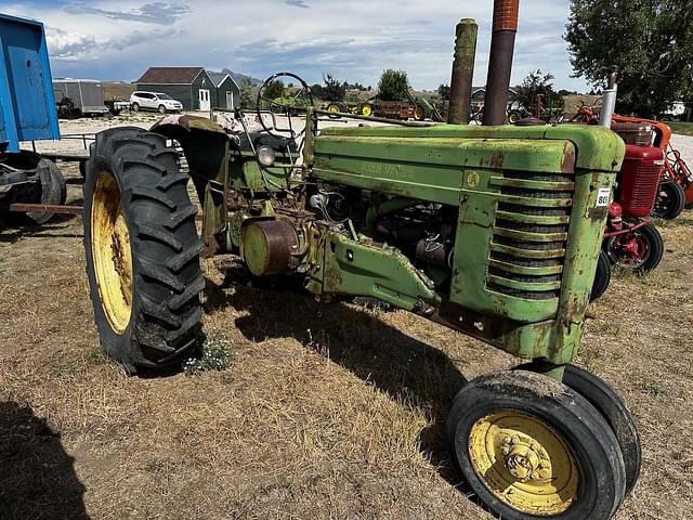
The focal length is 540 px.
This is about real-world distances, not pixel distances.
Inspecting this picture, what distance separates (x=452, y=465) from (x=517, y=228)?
1181mm

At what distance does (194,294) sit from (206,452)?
82cm

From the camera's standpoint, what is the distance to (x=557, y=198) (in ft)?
6.97

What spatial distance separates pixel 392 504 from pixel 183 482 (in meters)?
0.95

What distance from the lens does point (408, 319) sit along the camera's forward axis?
4422mm

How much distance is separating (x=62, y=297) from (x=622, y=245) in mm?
5613

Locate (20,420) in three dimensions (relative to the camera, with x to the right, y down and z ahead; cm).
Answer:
(-172, 85, 286)

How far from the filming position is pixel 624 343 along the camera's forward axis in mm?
4160

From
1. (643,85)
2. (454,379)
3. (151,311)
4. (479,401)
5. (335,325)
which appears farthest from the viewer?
(643,85)

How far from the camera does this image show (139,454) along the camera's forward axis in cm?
266

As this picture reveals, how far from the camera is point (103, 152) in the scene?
3.32m

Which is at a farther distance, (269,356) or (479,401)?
(269,356)

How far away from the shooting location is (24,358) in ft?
11.6

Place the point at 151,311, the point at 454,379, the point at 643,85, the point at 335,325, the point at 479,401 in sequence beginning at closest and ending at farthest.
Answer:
the point at 479,401 → the point at 151,311 → the point at 454,379 → the point at 335,325 → the point at 643,85

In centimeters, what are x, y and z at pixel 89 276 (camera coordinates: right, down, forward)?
(-176, 12, 372)

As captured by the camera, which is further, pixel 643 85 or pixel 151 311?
pixel 643 85

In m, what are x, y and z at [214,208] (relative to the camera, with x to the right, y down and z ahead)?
(-1.02, -0.40, 4.22)

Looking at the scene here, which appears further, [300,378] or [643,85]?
[643,85]

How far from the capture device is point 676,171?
28.3 ft

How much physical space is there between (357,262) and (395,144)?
66 centimetres

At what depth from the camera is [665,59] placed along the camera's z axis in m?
26.5

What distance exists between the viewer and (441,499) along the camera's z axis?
2.42m

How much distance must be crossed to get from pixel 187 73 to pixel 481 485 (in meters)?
54.1
